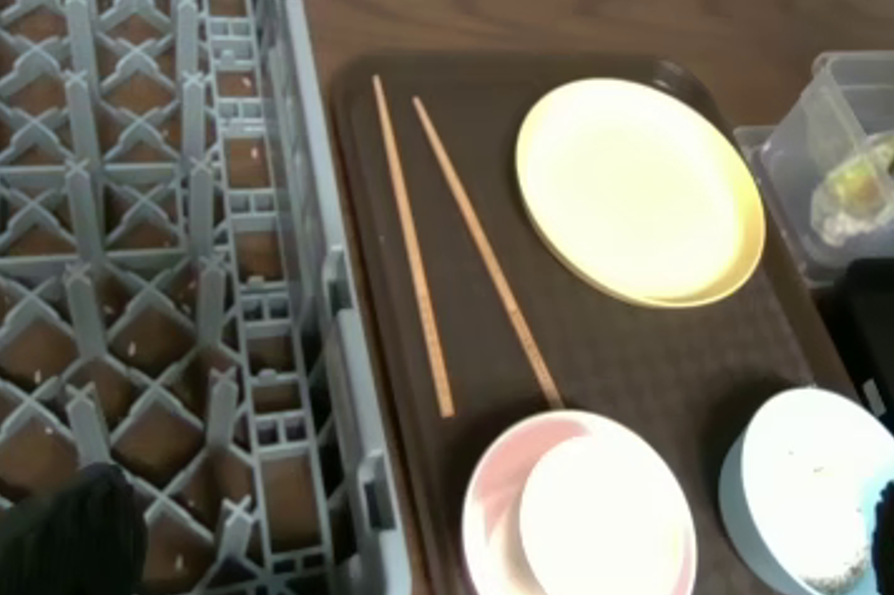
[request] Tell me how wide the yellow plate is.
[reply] 7.3 inches
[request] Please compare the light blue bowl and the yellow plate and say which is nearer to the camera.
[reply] the light blue bowl
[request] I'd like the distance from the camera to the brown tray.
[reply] 20.1 inches
